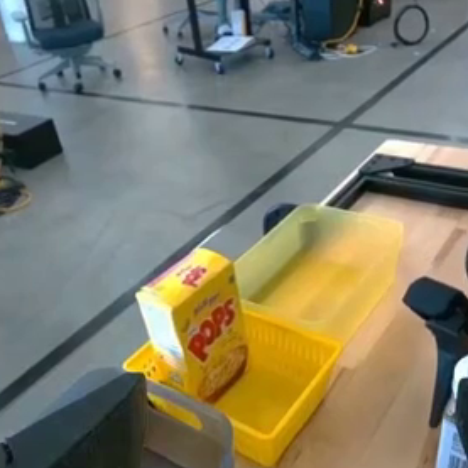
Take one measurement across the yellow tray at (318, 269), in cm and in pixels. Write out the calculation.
Actual span ≈ 14.4 cm
Edge pixels: (259, 243), (388, 288)
Apparent span = √((388 - 259)² + (288 - 243)²) = 137 px
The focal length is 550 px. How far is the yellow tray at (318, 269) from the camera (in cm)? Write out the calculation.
Distance from the camera = focal length × actual span / apparent span = 550 × 14.4 / 137 = 57.8 cm
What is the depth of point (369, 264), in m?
0.61
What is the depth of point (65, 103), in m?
3.98
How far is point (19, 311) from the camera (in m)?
2.12
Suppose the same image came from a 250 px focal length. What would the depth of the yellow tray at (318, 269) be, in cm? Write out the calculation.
Distance from the camera = focal length × actual span / apparent span = 250 × 14.4 / 137 = 26.3 cm
